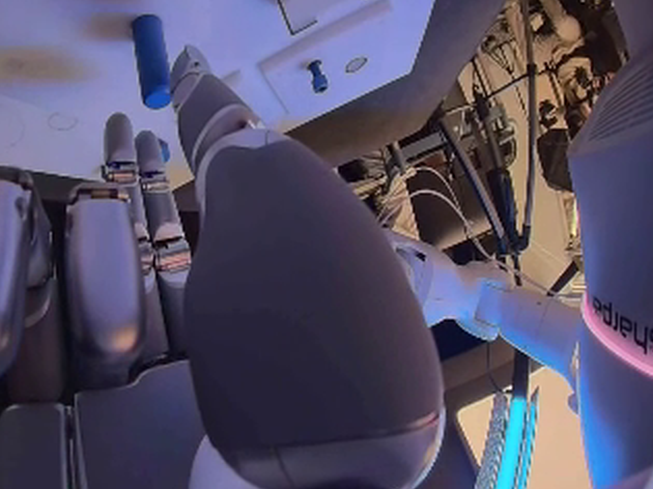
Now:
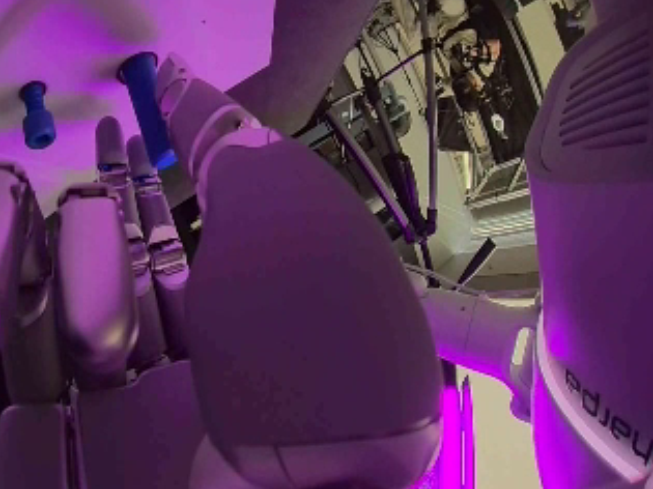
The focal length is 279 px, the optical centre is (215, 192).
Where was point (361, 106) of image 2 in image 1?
[471, 121]
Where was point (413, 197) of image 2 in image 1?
[510, 211]
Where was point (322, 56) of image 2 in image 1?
[439, 69]
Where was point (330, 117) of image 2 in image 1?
[445, 129]
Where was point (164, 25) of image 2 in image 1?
[372, 47]
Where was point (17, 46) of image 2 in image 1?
[321, 44]
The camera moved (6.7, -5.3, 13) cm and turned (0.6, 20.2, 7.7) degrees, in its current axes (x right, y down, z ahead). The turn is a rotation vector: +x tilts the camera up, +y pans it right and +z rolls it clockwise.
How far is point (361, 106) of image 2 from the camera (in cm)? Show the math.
Same point in image 1: (471, 121)
Lens distortion: too large to triangulate
Depth: about 68.9 cm
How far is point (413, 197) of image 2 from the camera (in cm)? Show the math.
Same point in image 1: (510, 211)
Lens distortion: too large to triangulate
Depth: about 56.9 cm
